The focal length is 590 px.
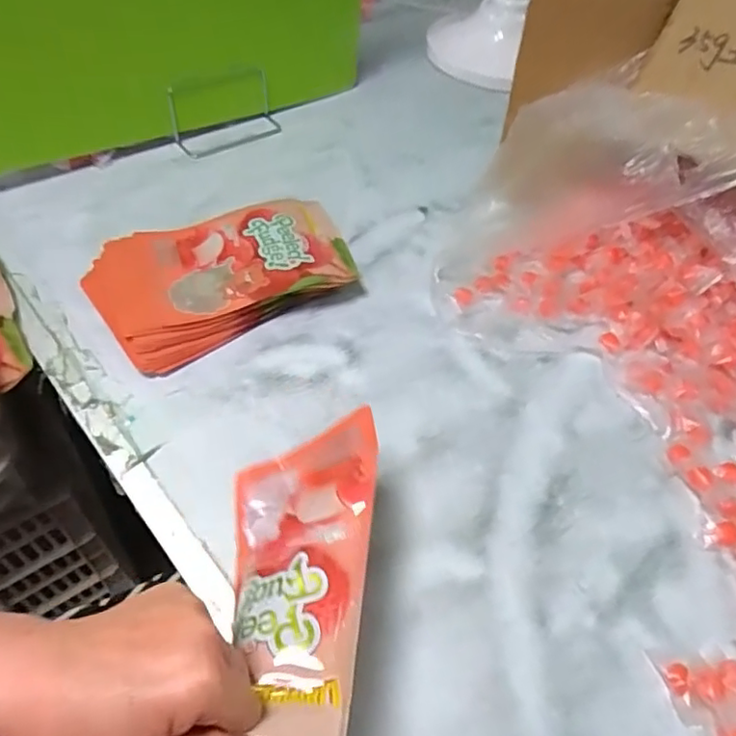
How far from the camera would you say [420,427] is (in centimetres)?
55.3

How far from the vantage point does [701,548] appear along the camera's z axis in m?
0.504

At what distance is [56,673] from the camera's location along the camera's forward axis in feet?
0.878

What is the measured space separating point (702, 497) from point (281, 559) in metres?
0.384

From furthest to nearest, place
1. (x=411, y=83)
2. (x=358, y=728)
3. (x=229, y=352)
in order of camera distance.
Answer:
(x=411, y=83) > (x=229, y=352) > (x=358, y=728)

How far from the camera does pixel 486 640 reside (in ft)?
1.468

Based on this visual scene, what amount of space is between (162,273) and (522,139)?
1.371 feet

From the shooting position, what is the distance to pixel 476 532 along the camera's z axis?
499mm

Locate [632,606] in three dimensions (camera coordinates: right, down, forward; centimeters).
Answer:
(21.1, 19.0, 46.9)

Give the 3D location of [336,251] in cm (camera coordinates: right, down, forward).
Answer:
(-3.6, -13.2, 66.7)

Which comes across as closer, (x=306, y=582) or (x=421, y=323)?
(x=306, y=582)

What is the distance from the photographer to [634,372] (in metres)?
0.610

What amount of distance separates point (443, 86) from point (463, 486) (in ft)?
2.387

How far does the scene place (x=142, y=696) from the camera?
267 millimetres

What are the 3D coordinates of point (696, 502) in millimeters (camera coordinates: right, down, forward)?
(294, 120, 526)

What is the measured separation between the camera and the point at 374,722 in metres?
0.405

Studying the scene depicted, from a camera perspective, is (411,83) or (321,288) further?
(411,83)

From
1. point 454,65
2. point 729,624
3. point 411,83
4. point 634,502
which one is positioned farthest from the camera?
point 454,65

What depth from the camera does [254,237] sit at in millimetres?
671

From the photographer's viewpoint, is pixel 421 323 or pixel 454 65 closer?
pixel 421 323

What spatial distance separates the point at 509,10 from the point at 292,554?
0.985m

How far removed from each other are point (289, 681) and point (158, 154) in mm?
737

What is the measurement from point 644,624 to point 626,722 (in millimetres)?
75
